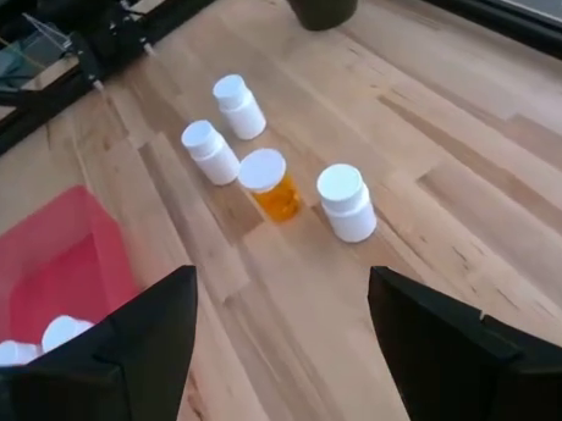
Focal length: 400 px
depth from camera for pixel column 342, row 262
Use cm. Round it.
The estimated depth of pixel column 342, row 262 from the camera is 36 centimeters.
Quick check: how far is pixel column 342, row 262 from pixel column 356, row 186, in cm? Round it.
The distance from pixel column 342, row 262 to pixel column 356, row 186 is 8 centimeters.
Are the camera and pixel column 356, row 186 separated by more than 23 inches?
no
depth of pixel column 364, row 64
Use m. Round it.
The depth of pixel column 364, row 64 is 0.48 meters.
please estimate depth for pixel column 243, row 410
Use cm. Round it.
The range from the camera to pixel column 243, row 410 is 32 centimeters.
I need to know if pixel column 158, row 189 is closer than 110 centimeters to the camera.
yes
